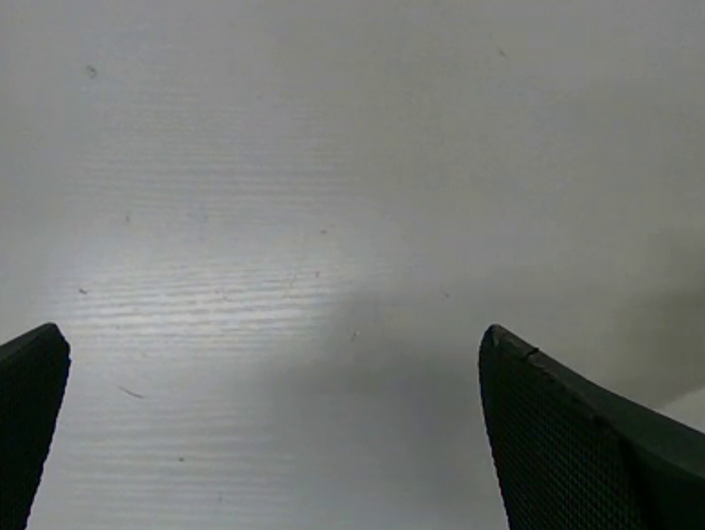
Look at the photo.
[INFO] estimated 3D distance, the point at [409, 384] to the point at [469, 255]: 2.8 inches.
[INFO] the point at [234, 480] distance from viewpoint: 13.7 inches.
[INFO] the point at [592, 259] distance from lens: 14.2 inches.
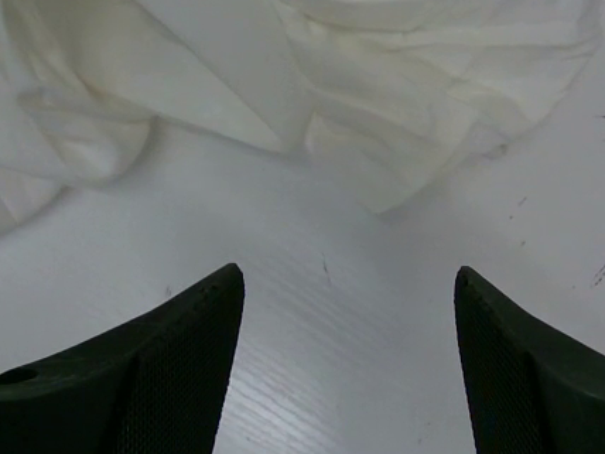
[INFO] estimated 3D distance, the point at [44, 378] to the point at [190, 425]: 1.5 inches.
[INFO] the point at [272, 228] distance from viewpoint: 10.1 inches.
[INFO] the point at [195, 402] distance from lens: 4.5 inches.
